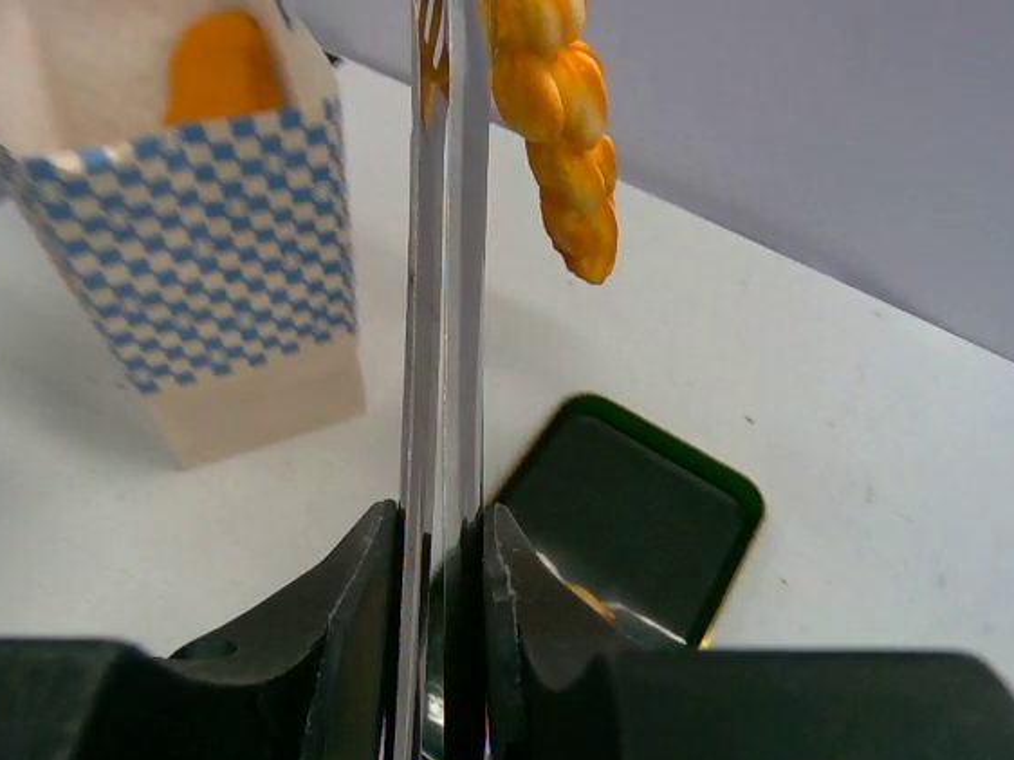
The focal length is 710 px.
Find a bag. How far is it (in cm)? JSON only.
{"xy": [195, 235], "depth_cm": 37.6}
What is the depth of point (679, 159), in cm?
71.6
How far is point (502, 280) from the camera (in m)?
0.671
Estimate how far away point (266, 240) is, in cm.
39.7
